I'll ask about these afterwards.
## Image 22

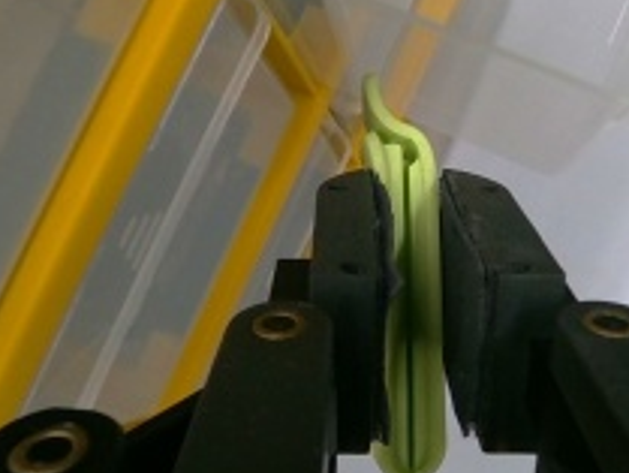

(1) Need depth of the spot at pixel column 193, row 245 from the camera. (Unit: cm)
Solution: 19.7
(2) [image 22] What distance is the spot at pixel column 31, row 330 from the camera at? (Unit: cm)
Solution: 12.8
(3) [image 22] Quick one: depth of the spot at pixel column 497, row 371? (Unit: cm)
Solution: 7.9
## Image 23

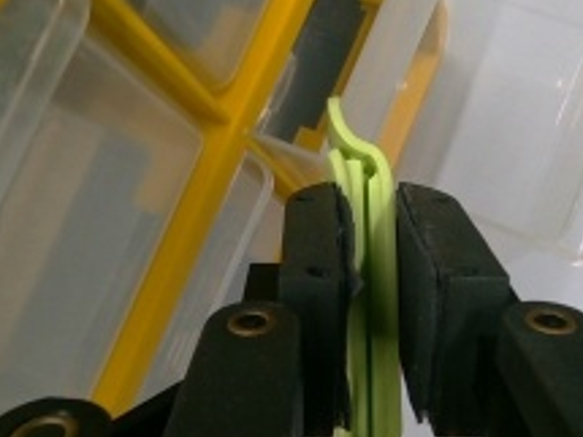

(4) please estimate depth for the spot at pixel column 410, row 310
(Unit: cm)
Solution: 9.0
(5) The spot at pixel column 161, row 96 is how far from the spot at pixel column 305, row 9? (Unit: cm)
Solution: 5.3
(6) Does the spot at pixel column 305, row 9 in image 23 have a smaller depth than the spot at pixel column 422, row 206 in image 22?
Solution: No.
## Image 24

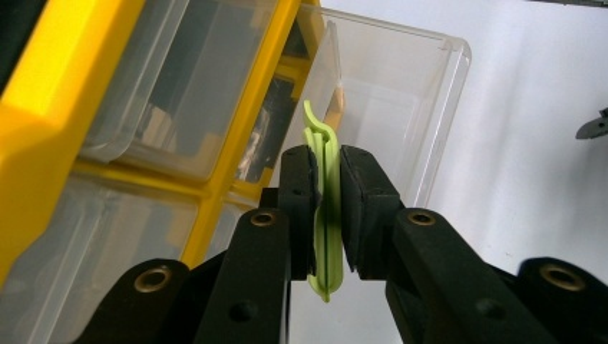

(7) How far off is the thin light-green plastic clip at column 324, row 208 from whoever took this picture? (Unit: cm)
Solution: 9.8
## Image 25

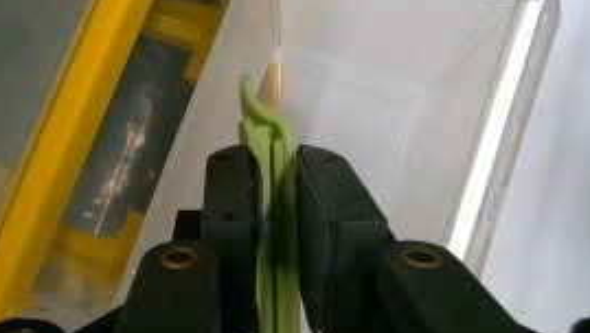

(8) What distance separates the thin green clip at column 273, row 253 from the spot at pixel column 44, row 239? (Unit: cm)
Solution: 5.3
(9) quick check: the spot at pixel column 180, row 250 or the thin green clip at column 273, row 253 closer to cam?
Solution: spot at pixel column 180, row 250
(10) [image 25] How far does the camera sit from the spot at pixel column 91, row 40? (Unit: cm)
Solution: 10.7
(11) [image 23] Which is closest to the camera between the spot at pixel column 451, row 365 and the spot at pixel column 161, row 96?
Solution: spot at pixel column 451, row 365
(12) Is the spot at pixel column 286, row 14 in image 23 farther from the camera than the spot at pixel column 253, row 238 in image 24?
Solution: Yes.
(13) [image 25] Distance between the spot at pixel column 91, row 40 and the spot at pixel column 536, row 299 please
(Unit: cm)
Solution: 29.1
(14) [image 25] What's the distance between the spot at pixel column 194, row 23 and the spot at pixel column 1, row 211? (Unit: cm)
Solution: 13.6
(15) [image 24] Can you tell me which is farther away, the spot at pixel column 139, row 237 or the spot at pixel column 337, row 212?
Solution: spot at pixel column 139, row 237
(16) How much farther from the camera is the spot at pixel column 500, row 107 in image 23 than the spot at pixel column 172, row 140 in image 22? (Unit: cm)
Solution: 20.8
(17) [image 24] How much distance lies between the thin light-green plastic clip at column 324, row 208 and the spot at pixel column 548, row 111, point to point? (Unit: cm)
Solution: 34.9
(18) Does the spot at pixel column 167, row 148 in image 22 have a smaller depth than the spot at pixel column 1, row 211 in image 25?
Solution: No.
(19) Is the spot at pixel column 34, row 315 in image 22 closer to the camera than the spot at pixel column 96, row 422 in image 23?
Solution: No.
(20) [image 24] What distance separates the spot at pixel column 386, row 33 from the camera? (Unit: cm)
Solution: 17.5
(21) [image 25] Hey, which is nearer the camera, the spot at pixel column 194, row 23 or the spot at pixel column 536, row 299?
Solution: spot at pixel column 194, row 23
